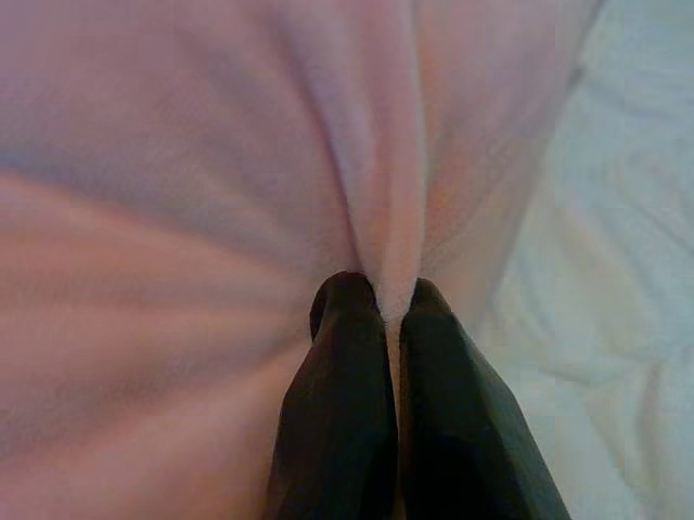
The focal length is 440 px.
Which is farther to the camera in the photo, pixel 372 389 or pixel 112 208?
pixel 112 208

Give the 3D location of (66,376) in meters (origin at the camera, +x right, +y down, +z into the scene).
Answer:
(-0.050, 0.022, 0.077)

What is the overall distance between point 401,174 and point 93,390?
70 mm

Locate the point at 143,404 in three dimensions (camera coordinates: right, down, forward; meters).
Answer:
(-0.038, 0.028, 0.081)

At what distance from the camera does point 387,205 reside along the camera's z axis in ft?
0.286

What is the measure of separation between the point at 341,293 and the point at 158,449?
1.68 inches

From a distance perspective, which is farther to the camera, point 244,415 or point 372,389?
point 244,415

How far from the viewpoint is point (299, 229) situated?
9.3 cm

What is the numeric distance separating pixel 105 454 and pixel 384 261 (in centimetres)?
6.0

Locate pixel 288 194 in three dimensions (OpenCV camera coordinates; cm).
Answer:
(-1.2, -1.2, 9.2)

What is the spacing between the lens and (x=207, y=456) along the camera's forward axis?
0.259ft

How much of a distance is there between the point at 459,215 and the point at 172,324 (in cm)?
7.2

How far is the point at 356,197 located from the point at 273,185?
0.058 ft

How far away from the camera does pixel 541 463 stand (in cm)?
6.2

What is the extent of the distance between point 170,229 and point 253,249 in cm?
1.7

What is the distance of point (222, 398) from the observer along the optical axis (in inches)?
3.38

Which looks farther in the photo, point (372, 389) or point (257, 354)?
point (257, 354)

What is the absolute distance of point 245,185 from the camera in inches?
3.57

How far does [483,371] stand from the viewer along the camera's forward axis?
6.7 centimetres

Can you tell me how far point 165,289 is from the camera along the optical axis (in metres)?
0.087

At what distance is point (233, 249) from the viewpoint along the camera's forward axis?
0.302ft
